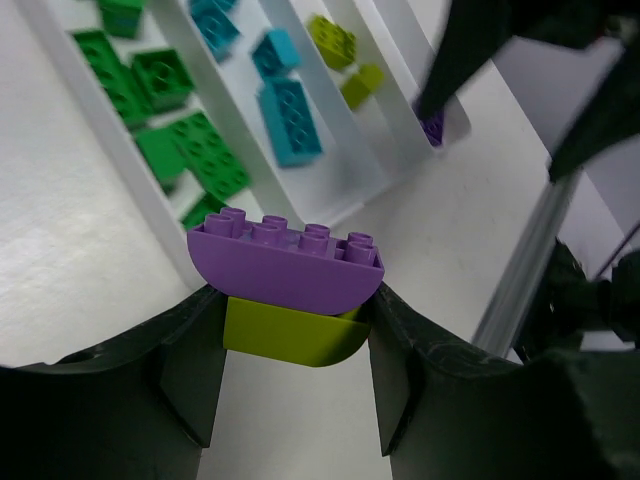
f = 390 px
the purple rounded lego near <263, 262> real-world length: 6.2 cm
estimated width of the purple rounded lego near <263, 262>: 2.7 cm
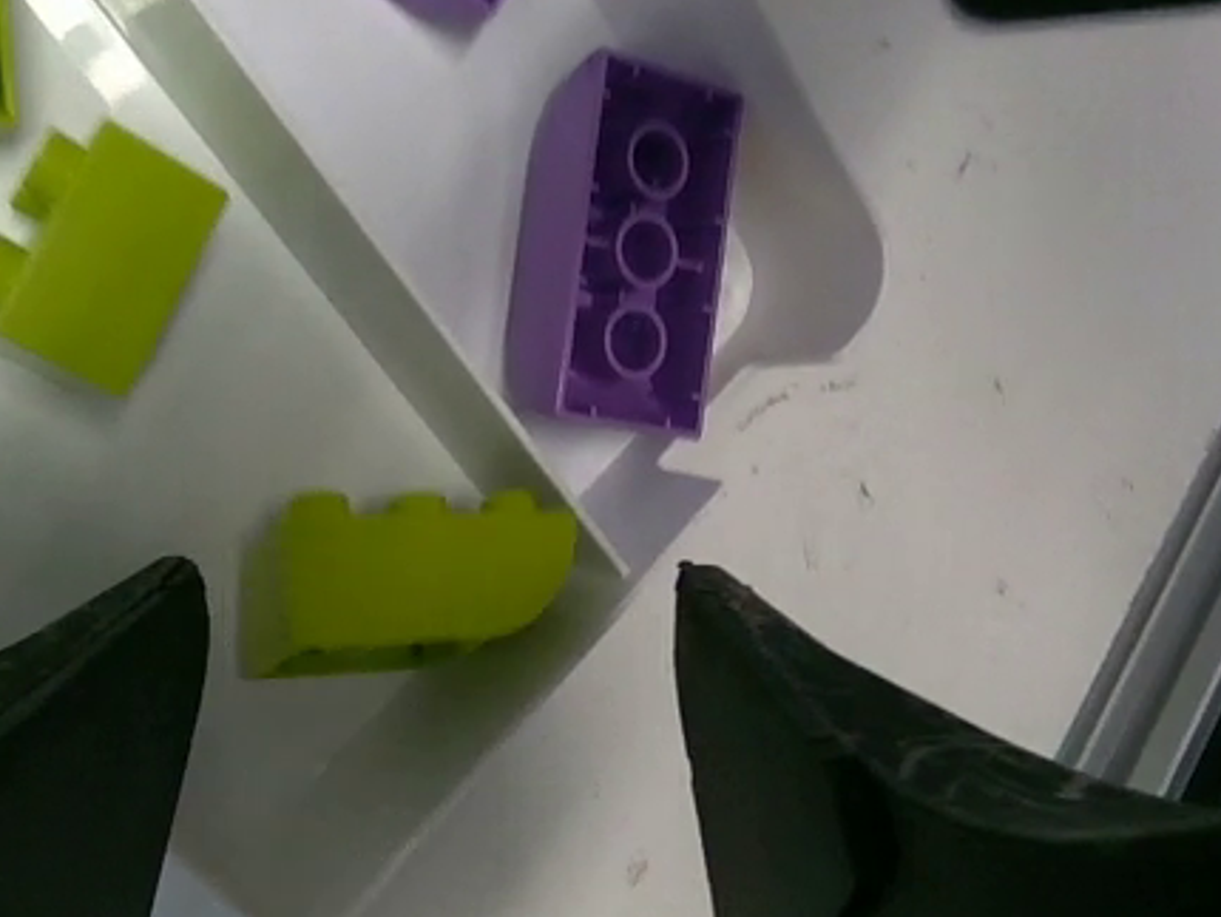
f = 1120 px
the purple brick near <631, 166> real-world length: 6.2 cm
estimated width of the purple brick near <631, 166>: 3.7 cm
